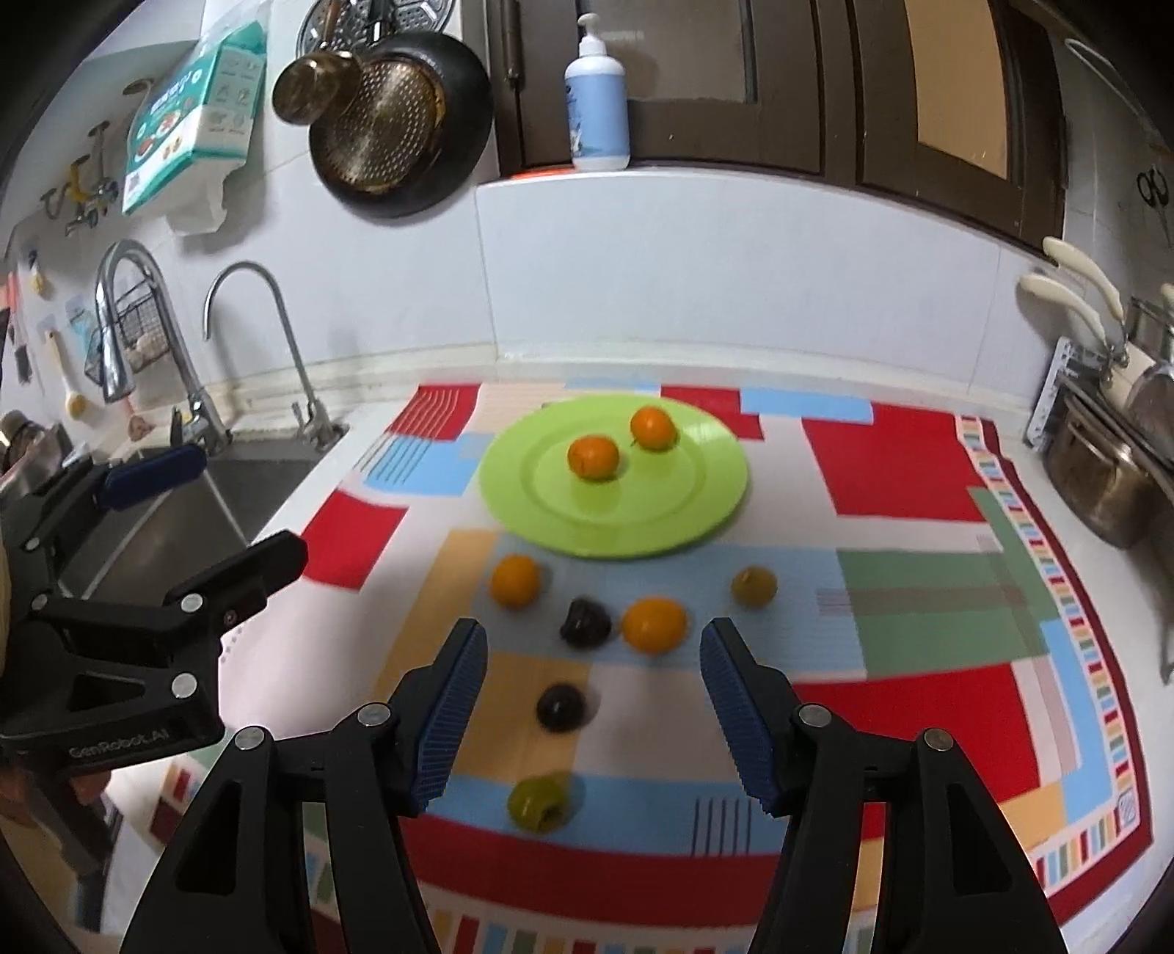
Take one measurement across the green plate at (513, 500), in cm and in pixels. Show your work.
Real size ≈ 21.9 cm
Edges: (475, 476), (749, 476)
Apparent size = 749 − 475 = 274 px
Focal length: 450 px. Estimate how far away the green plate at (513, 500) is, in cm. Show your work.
Depth = focal length × real size / apparent size = 450 × 21.9 / 274 = 36.0 cm
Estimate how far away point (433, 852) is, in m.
0.163
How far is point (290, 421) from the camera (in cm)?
53.9
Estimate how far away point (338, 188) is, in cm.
33.8
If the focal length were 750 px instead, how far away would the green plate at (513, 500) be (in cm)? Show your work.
Depth = focal length × real size / apparent size = 750 × 21.9 / 274 = 59.9 cm
